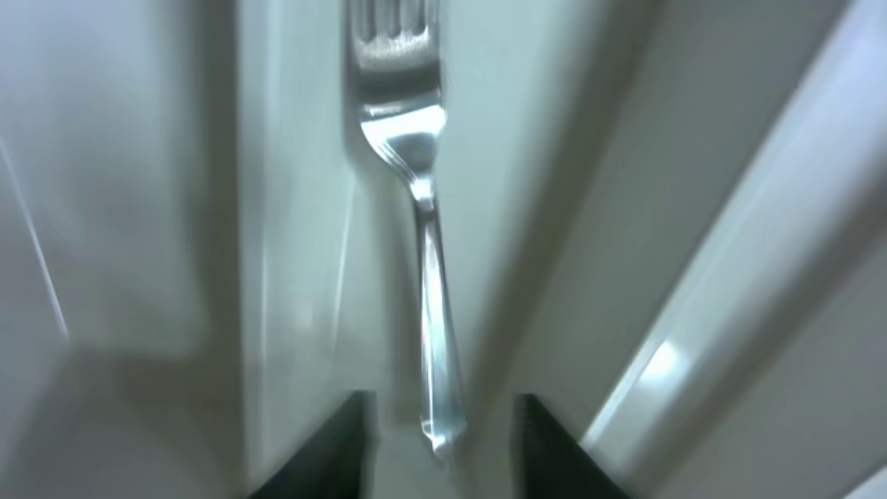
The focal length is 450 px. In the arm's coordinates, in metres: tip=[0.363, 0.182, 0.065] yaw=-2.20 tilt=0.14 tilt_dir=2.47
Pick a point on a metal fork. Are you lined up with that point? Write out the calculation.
Metal fork: pixel (395, 47)
Spot straight below the gripper: (441, 241)
Error right in the image ≈ -0.013 m
Error up in the image ≈ 0.060 m
Image right, in the arm's axes = (cos(yaw), sin(yaw)) = (cos(-2.20), sin(-2.20)) = (-0.589, -0.808)
Image up, in the arm's axes = (-sin(yaw), cos(yaw)) = (0.808, -0.589)
Move = error right × image right + error up × image up = -0.013 × (-0.589, -0.808) + 0.060 × (0.808, -0.589) = (0.056, -0.025) m
New position = tip + move = (0.363, 0.182) + (0.056, -0.025) = (0.419, 0.157) m
Distance to move = √(0.056² + (-0.025)²) = 0.061 m
Lined up (within 0.02 m)? 0.061 ≥ 0.02, so no
